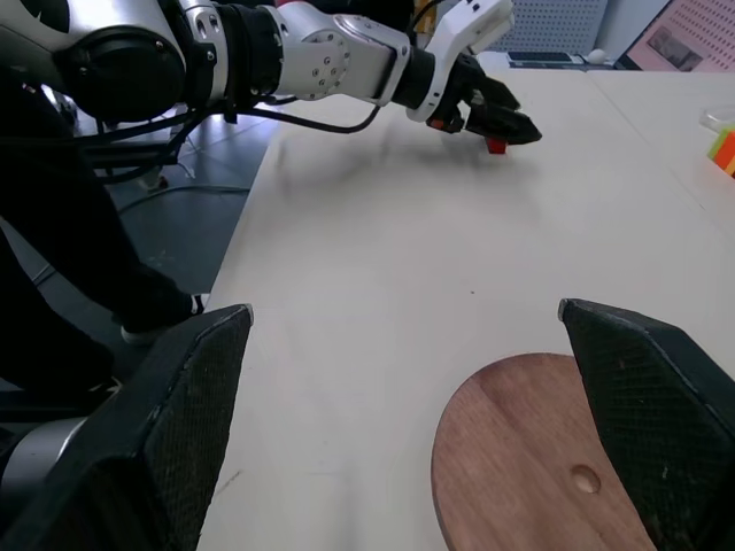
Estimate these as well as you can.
camera-to-surface at x=657, y=355 distance: 70 mm.
depth margin the surface at x=705, y=52 over the surface at x=358, y=488: 647 mm.
the surface at x=554, y=227 camera depth: 363 mm.
